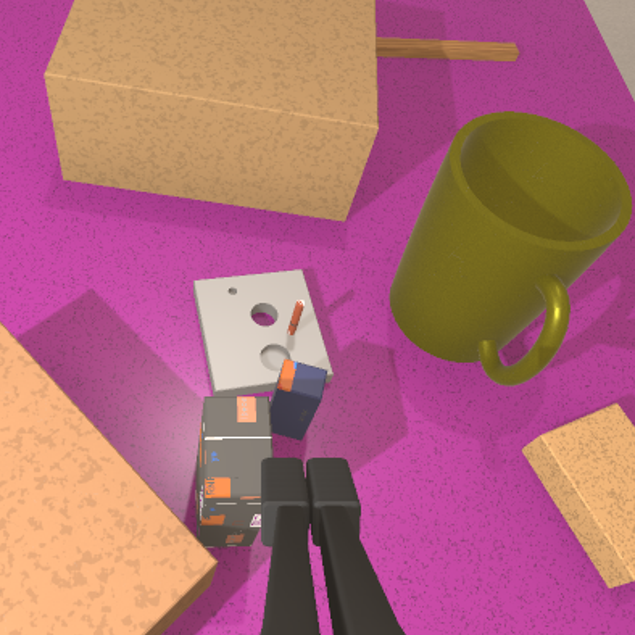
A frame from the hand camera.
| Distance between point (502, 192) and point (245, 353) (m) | 0.166 |
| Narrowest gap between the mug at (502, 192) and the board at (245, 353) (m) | 0.049 |
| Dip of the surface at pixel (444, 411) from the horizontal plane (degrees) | 0 |
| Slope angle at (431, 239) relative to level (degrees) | 88 |
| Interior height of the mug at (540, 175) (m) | 0.108 |
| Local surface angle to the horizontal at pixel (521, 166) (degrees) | 89 |
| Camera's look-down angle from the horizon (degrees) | 56 |
